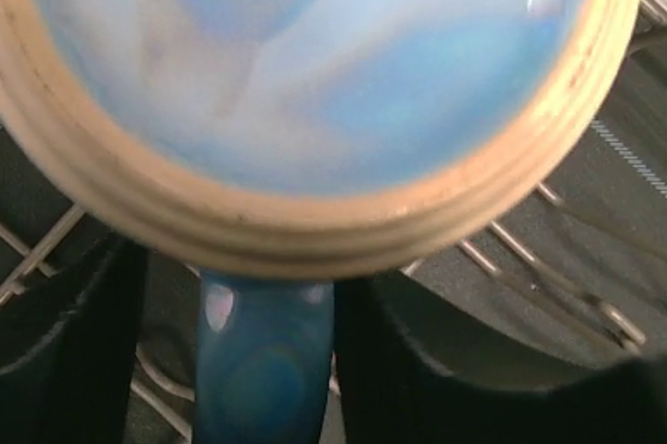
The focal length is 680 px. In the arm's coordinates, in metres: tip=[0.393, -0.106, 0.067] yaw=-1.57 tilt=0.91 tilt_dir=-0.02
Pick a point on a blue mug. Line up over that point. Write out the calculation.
Blue mug: pixel (297, 0)
Going straight down, the gripper lands at: (234, 237)
Gap right in the picture ≈ 0.007 m
Gap up in the picture ≈ 0.036 m
Picture right, in the arm's axes = (cos(yaw), sin(yaw)) = (cos(-1.57), sin(-1.57)) = (0.001, -1.000)
Picture up, in the arm's axes = (-sin(yaw), cos(yaw)) = (1.000, 0.001)
Move = gap right × picture right + gap up × picture up = 0.007 × (0.001, -1.000) + 0.036 × (1.000, 0.001) = (0.036, -0.007) m
Goal = tip + move = (0.393, -0.106) + (0.036, -0.007) = (0.429, -0.113) m
Distance to move = √(0.036² + (-0.007)²) = 0.037 m
Lined up before moving (within 0.02 m)? 0.037 ≥ 0.02, so no
